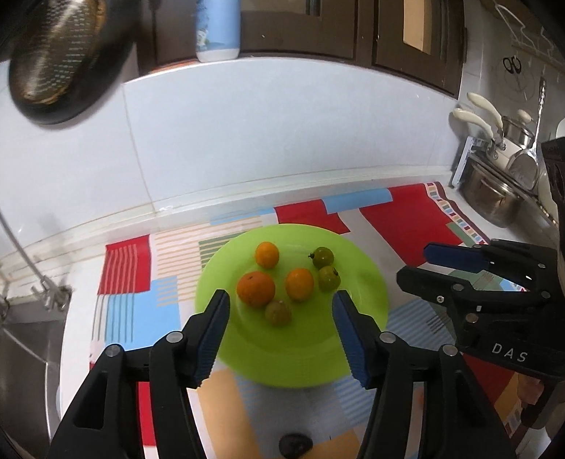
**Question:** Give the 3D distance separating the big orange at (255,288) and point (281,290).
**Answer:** 4.5 centimetres

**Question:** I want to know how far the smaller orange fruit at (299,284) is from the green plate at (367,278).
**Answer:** 8.9 centimetres

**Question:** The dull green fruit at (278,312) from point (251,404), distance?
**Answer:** 9.8 centimetres

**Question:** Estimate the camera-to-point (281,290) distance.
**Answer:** 25.7 centimetres

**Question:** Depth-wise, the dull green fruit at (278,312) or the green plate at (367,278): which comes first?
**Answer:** the dull green fruit

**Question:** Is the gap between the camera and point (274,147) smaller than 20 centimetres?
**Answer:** no

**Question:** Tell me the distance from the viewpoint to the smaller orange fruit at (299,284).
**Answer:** 23.5 centimetres

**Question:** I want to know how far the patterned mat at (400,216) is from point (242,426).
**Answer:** 40.3 centimetres

